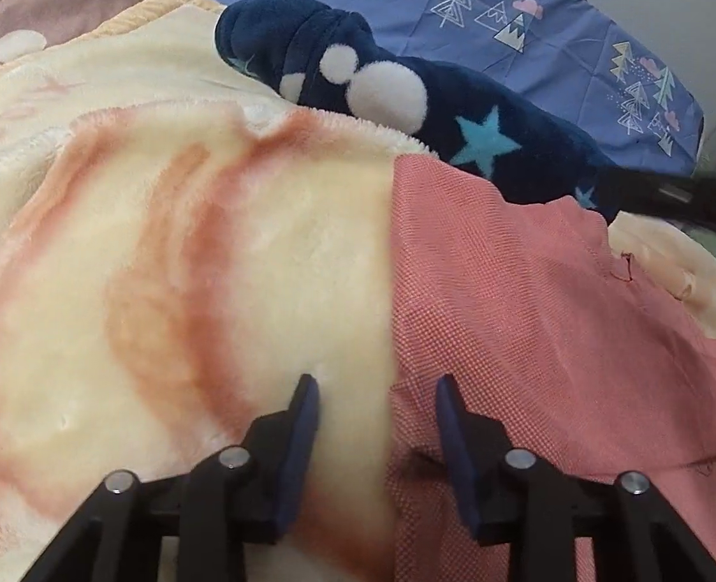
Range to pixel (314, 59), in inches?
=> Looks like 9.9 inches.
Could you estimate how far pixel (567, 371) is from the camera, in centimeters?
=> Looks like 17.6 centimeters.
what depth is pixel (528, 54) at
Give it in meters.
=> 0.751 meters.
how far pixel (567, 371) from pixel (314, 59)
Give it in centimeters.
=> Roughly 26.6 centimeters.
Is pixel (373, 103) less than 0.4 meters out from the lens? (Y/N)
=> Y
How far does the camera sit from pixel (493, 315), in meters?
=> It's about 0.166 meters away.
